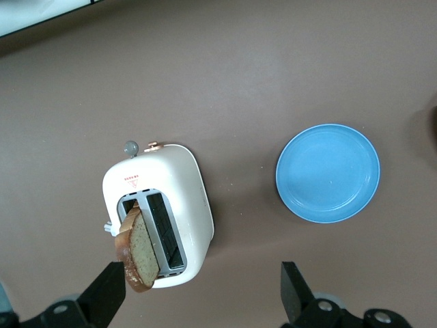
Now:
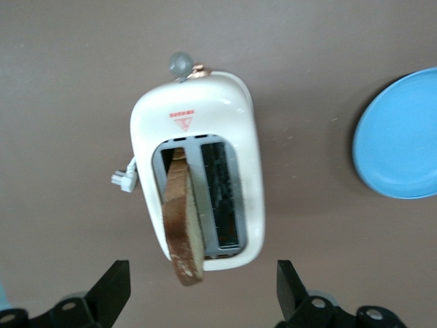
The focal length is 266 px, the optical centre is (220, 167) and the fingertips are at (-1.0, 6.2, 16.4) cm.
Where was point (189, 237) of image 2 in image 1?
[133, 255]
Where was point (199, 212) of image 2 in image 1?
[152, 242]
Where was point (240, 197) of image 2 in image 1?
[176, 229]
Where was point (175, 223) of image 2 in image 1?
[122, 245]
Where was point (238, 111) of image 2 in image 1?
[166, 173]
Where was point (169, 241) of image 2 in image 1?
[119, 257]
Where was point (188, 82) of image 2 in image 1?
[136, 157]
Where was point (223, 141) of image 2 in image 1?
[160, 192]
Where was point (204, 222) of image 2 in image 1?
[156, 249]
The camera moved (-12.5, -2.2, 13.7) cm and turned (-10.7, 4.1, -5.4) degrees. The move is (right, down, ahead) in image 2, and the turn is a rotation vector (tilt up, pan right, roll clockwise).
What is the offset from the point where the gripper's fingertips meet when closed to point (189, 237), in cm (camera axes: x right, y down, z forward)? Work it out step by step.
In image 1: (133, 255)
Lens distortion: small
Corrected for the turn = (133, 255) rotated by (10.7, -4.1, 5.4) degrees = (110, 195)
Disparity in x = 110 - 189 = -79 px
Pixels from centre = 110 - 220 = -110 px
Depth = (focal length * move right - pixels from centre * move ahead) / disparity = (266 * (-12.5) - (-110) * 13.7) / (-79) = (-3325 - (-1507)) / (-79) = -1818 / (-79) = 23.0 cm
Right of the camera = (x - centre x) * depth / focal length = (189 - 220) * 23.0 / 266 = -2.7 cm
Down from the camera = (y - centre y) * depth / focal length = (237 - 167) * 23.0 / 266 = 6.1 cm
From the fingertips = (right, down, depth) - fingertips = (-2.7, 6.1, 23.0) - (-1.0, 6.2, 16.4) = (-1.7, -0.1, 6.6) cm
Between the fingers? no
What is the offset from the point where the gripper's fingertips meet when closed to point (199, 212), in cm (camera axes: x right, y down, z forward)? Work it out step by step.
In image 1: (152, 242)
Lens distortion: small
Corrected for the turn = (152, 242) rotated by (10.7, -4.1, 5.4) degrees = (129, 184)
Disparity in x = 129 - 199 = -70 px
Pixels from centre = 129 - 220 = -91 px
Depth = (focal length * move right - pixels from centre * move ahead) / disparity = (266 * (-12.5) - (-91) * 13.7) / (-70) = (-3325 - (-1246.7)) / (-70) = -2078.3 / (-70) = 29.7 cm
Right of the camera = (x - centre x) * depth / focal length = (199 - 220) * 29.7 / 266 = -2.3 cm
Down from the camera = (y - centre y) * depth / focal length = (212 - 167) * 29.7 / 266 = 5.0 cm
From the fingertips = (right, down, depth) - fingertips = (-2.3, 5.0, 29.7) - (-1.0, 6.2, 16.4) = (-1.3, -1.2, 13.3) cm
Between the fingers? no
